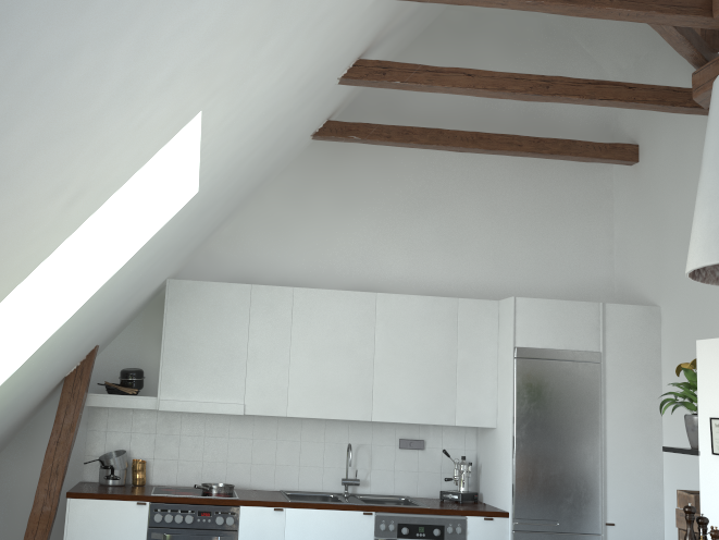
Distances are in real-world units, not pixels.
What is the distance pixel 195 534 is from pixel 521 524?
7.09 ft

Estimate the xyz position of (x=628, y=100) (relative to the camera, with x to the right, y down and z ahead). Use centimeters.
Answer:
(166, -105, 606)

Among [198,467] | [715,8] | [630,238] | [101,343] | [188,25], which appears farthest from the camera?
[630,238]

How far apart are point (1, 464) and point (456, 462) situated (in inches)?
129

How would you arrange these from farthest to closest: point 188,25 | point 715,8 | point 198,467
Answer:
point 198,467
point 715,8
point 188,25

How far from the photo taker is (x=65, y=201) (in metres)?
2.88

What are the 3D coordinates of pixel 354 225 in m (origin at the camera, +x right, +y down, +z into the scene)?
(-0.04, -0.34, 7.48)

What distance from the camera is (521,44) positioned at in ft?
25.9

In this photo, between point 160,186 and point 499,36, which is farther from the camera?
point 499,36

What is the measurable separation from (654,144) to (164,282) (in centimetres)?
372

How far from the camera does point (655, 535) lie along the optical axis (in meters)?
6.80

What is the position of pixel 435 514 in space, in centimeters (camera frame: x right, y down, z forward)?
(50, 162, 656)

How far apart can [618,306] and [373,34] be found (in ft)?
9.07

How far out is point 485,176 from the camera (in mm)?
7710

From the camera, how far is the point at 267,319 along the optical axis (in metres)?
6.81

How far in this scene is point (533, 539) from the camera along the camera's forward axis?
6.62 meters

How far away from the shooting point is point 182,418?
707cm

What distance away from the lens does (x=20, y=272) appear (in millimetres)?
3107

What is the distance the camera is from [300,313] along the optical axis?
22.5ft

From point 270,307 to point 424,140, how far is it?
5.57ft

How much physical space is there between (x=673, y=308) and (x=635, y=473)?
3.78 feet

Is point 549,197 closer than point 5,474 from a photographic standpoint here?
No

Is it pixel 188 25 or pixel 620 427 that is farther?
pixel 620 427
